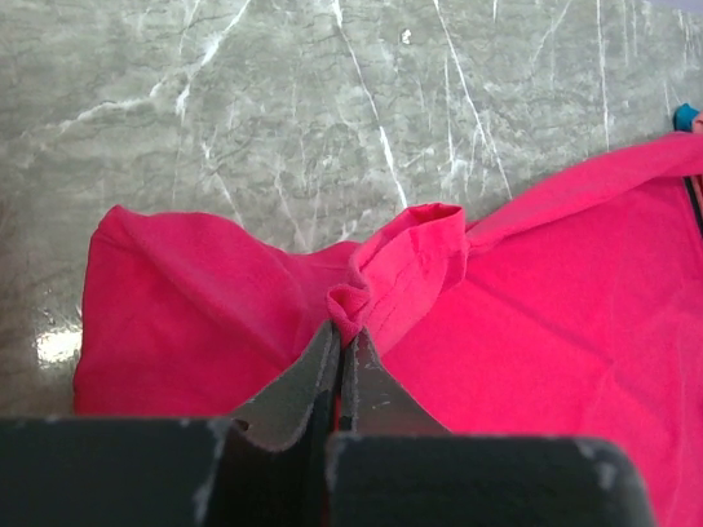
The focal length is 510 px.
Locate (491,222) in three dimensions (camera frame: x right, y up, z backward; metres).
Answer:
(0.108, 0.031, -0.386)

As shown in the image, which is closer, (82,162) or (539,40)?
(82,162)

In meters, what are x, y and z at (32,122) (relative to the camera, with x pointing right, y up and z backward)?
(-0.168, 0.075, -0.272)

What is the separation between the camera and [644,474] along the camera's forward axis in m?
0.432

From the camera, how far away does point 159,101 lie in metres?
0.305

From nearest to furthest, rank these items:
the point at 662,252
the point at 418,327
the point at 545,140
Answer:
the point at 418,327 → the point at 545,140 → the point at 662,252

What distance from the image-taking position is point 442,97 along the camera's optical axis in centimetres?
40.8

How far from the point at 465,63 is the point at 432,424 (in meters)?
0.408

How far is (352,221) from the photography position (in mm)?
349

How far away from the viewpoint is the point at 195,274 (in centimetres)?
28.3

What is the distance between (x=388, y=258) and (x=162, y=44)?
21.2 cm

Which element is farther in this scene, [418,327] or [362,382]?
[418,327]

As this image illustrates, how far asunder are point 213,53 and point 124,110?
7.0 centimetres

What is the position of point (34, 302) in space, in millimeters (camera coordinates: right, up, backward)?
(-160, -20, -257)

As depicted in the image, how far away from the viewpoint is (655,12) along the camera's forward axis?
589 millimetres

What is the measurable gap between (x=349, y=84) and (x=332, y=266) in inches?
5.46

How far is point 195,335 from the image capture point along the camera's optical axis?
0.930 ft

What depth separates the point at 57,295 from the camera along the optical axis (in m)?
0.262

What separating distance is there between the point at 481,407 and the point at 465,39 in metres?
0.305

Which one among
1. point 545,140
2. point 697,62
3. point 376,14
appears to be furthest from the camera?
point 697,62

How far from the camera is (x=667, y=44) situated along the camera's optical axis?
58.9 cm

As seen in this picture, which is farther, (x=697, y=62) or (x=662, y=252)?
(x=697, y=62)

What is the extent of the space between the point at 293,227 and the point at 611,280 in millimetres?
302
